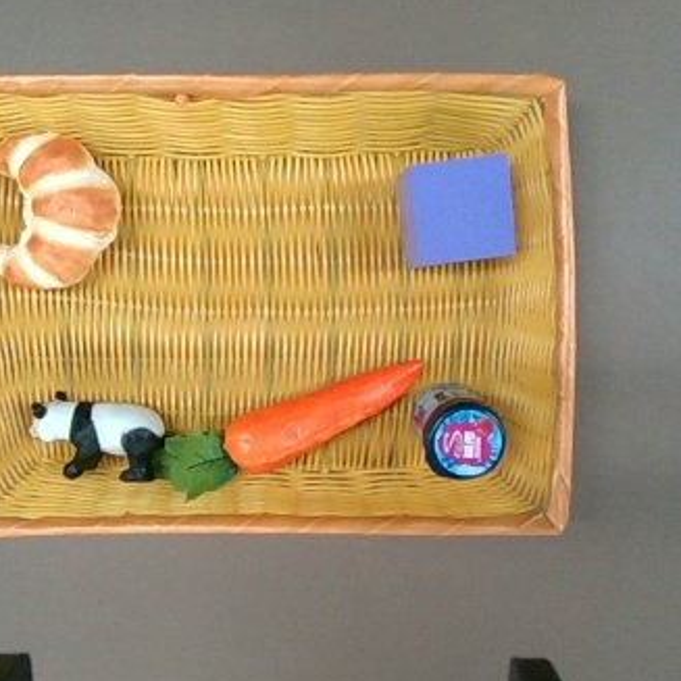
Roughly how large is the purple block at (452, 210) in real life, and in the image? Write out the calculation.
Physical span ≈ 6.4 cm
Edge pixels: (403, 216), (510, 204)
Apparent span = sqrt((510 - 403)^2 + (216 - 204)^2) = 108 px
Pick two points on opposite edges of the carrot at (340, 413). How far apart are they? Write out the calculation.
Physical span ≈ 12.7 cm
Edge pixels: (226, 453), (407, 390)
Apparent span = sqrt((407 - 226)^2 + (453 - 390)^2) = 192 px
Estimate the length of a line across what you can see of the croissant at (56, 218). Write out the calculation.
Physical span ≈ 9.5 cm
Edge pixels: (53, 135), (59, 289)
Apparent span = sqrt((59 - 53)^2 + (289 - 135)^2) = 154 px
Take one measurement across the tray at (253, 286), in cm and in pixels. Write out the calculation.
Physical span ≈ 27.7 cm
Edge pixels: (242, 76), (243, 530)
Apparent span = sqrt((243 - 242)^2 + (530 - 76)^2) = 454 px
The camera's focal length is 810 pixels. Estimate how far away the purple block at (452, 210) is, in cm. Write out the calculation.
Distance from the camera = focal length * physical span / apparent span = 810 * 6.4 / 108 = 48.0 cm
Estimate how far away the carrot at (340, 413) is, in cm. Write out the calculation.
Distance from the camera = focal length * physical span / apparent span = 810 * 12.7 / 192 = 53.6 cm
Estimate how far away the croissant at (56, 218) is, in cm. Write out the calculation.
Distance from the camera = focal length * physical span / apparent span = 810 * 9.5 / 154 = 50.0 cm
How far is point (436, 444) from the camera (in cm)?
47.9
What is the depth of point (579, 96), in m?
0.54
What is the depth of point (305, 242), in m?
0.55
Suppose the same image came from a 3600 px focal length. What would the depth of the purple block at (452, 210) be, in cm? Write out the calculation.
Distance from the camera = focal length * physical span / apparent span = 3600 * 6.4 / 108 = 213.3 cm
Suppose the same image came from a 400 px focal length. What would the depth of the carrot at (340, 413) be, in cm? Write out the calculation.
Distance from the camera = focal length * physical span / apparent span = 400 * 12.7 / 192 = 26.5 cm
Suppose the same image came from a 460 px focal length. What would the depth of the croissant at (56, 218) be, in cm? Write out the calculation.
Distance from the camera = focal length * physical span / apparent span = 460 * 9.5 / 154 = 28.4 cm
